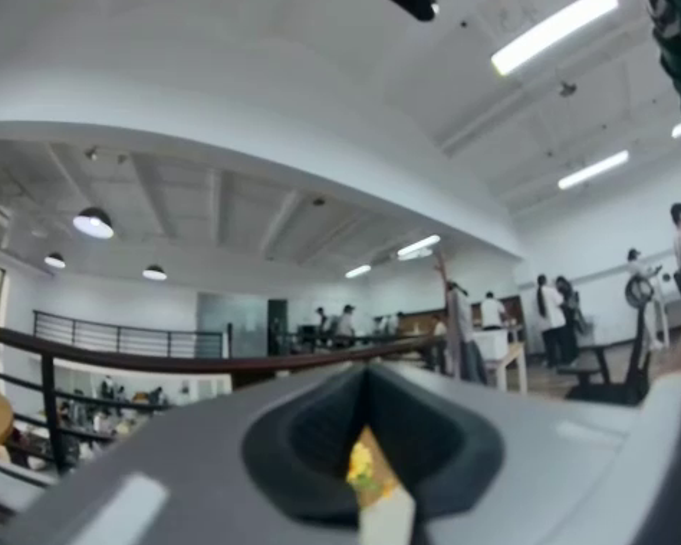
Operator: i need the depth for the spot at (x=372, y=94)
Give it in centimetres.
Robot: 206.1 centimetres
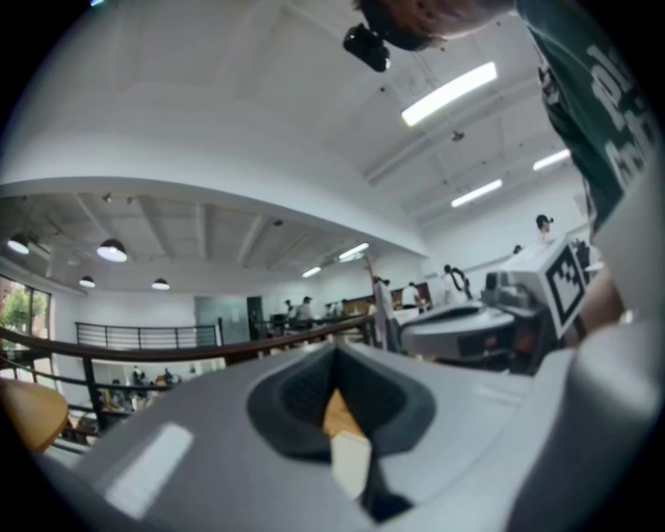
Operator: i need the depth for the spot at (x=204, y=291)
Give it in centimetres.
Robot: 473.1 centimetres
